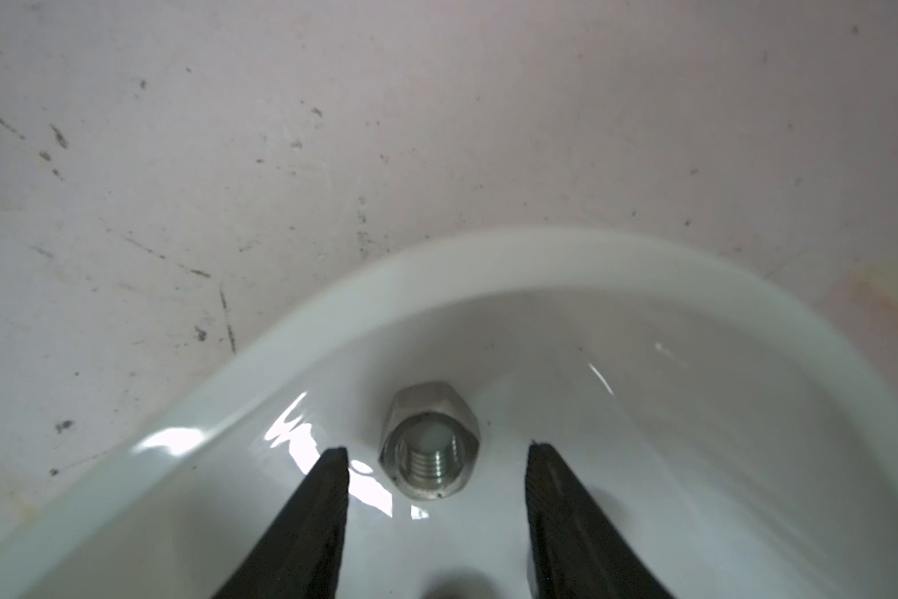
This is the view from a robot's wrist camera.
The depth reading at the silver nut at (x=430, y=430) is 9.7 cm.
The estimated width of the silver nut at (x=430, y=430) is 2.6 cm.
